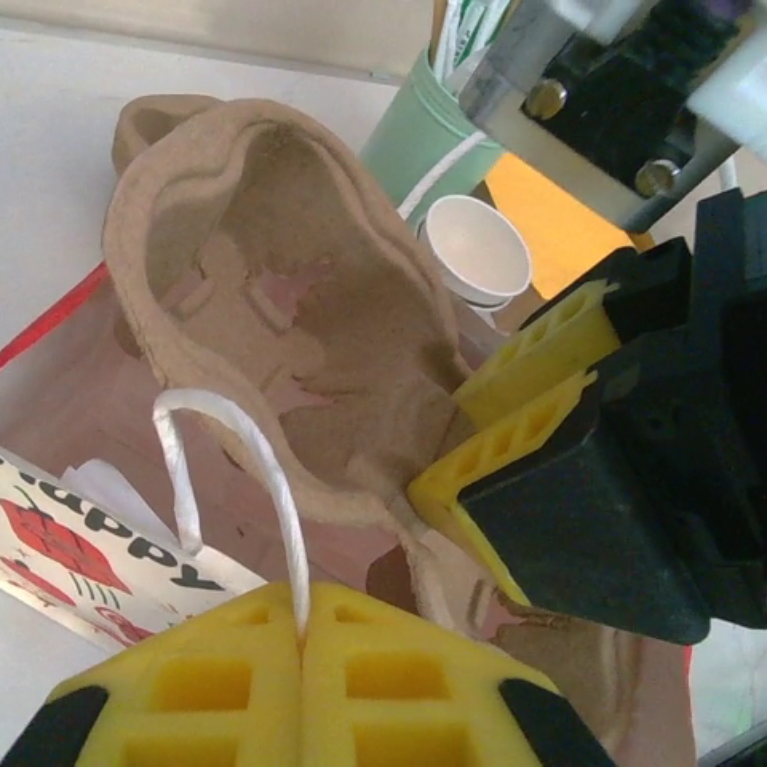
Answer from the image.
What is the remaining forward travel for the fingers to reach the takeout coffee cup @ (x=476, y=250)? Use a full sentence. In the gripper's forward direction, the gap from the tips to the takeout coffee cup @ (x=476, y=250) measures 372 mm.
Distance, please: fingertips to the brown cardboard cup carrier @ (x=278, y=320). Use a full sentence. The brown cardboard cup carrier @ (x=278, y=320) is located 125 mm from the end effector's fingertips.
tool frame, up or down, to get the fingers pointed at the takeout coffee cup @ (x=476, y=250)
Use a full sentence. For pointing at the takeout coffee cup @ (x=476, y=250), the required vertical shift in the gripper's own frame is down.
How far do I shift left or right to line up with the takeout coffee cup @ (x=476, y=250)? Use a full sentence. The lateral offset of the takeout coffee cup @ (x=476, y=250) from the gripper fingertips is 125 mm right.
